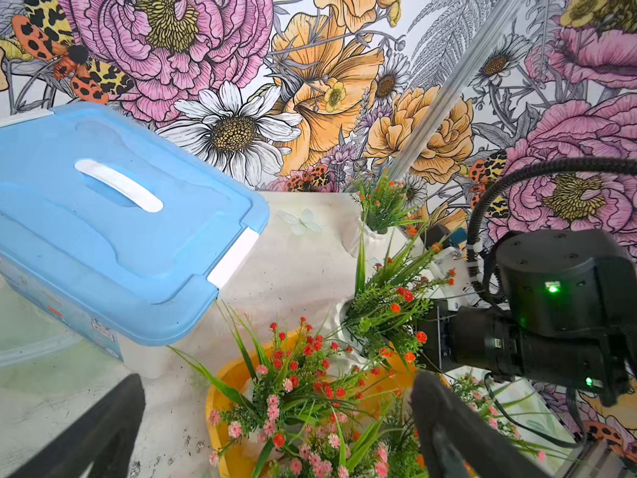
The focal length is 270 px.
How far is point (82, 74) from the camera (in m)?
0.444
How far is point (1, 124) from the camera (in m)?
0.320
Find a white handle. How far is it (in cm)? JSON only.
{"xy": [91, 168], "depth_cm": 32.2}
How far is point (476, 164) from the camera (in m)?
0.725
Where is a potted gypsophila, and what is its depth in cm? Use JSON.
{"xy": [380, 195], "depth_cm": 62.1}
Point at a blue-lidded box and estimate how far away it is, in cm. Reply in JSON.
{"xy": [115, 229], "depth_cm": 28.1}
